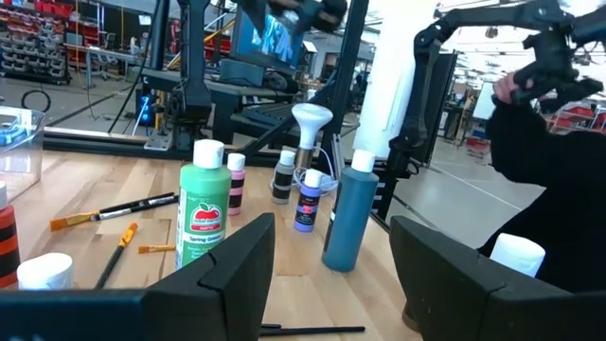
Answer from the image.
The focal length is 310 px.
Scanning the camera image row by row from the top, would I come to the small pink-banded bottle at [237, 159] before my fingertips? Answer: yes
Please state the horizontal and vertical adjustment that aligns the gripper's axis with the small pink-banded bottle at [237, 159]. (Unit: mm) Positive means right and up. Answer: (-123, -93)
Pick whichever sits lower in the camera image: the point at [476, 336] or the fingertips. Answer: the point at [476, 336]
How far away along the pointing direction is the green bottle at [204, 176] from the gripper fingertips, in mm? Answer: 180
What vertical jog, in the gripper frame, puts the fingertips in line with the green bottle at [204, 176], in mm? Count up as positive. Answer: -48
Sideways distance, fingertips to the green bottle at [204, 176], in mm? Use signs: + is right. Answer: -108
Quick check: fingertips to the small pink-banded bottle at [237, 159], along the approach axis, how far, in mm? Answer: 378
